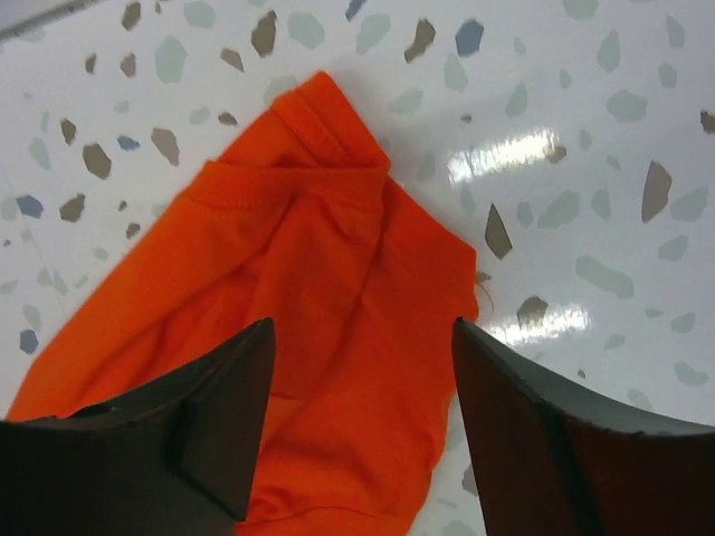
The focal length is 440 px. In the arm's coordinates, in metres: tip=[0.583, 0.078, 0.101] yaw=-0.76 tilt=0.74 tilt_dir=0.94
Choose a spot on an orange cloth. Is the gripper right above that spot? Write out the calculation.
Orange cloth: at (294, 229)
Going straight down, the gripper lands at: (380, 290)
Error right in the image: about -0.040 m
Error up in the image: about 0.031 m
Image right, in the arm's axes = (cos(yaw), sin(yaw)) = (cos(-0.76), sin(-0.76)) = (0.725, -0.689)
Image up, in the arm's axes = (-sin(yaw), cos(yaw)) = (0.689, 0.725)
Move = error right * image right + error up * image up = -0.040 * (0.725, -0.689) + 0.031 * (0.689, 0.725) = (-0.008, 0.050) m
Goal = tip + move = (0.583, 0.078) + (-0.008, 0.050) = (0.575, 0.128) m
Length of the move = sqrt((-0.008)^2 + 0.050^2) = 0.051 m
Lined up (within 0.02 m)? 0.051 >= 0.02, so no
